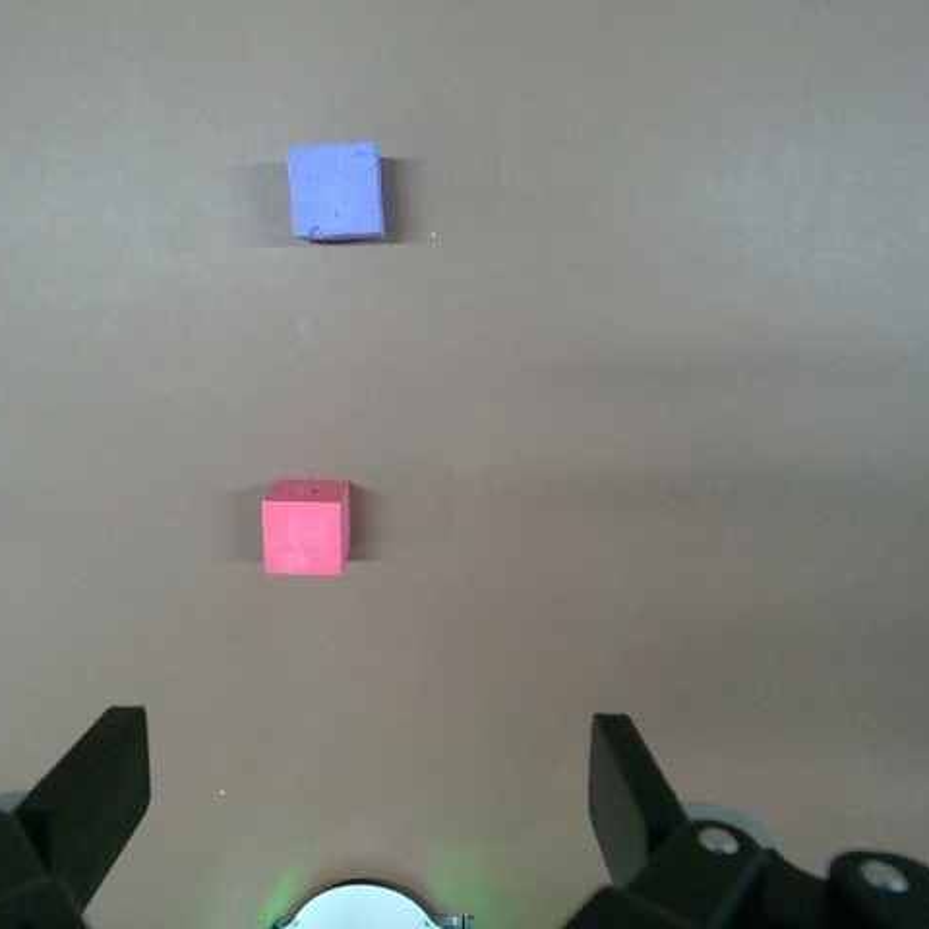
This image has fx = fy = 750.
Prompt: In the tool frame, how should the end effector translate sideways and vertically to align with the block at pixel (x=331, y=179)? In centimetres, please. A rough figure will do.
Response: 5 centimetres to the left, then 23 centimetres up.

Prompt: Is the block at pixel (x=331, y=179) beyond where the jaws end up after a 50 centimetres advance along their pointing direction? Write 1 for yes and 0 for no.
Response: 0

